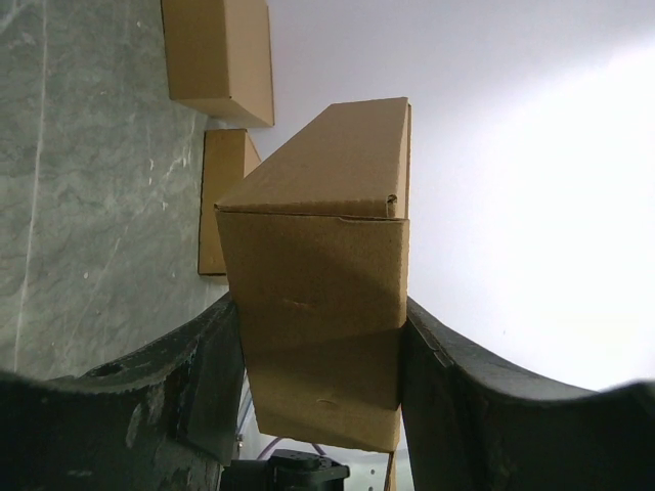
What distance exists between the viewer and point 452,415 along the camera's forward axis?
0.076 m

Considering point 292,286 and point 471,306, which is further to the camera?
point 471,306

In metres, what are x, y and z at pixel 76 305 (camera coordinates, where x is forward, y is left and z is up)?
(0.245, 0.154, -0.035)

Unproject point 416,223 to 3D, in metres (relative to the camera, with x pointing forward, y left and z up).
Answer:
(0.687, -0.153, 0.042)

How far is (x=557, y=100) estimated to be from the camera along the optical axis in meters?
0.635

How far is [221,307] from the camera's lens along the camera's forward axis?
0.118 metres

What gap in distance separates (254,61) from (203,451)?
0.494 meters

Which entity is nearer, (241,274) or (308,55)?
(241,274)

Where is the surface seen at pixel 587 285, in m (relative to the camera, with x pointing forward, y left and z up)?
(0.702, -0.463, -0.067)

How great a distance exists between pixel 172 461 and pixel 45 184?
0.681ft

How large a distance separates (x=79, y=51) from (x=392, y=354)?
27.4cm

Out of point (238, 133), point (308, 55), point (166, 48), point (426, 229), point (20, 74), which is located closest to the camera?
point (20, 74)

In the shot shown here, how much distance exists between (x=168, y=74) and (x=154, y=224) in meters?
0.152

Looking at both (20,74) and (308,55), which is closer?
(20,74)

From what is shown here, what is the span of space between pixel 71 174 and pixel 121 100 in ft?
0.294

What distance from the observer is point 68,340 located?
0.235 meters

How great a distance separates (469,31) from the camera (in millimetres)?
617

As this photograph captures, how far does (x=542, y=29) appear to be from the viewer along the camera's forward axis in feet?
2.010

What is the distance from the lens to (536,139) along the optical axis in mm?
649

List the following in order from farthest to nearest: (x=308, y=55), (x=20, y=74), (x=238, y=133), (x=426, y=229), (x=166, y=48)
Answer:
(x=426, y=229) → (x=308, y=55) → (x=238, y=133) → (x=166, y=48) → (x=20, y=74)

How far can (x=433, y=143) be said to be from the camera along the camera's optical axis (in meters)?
0.656

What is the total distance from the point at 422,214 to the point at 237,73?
15.34 inches

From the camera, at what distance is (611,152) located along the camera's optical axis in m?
0.649
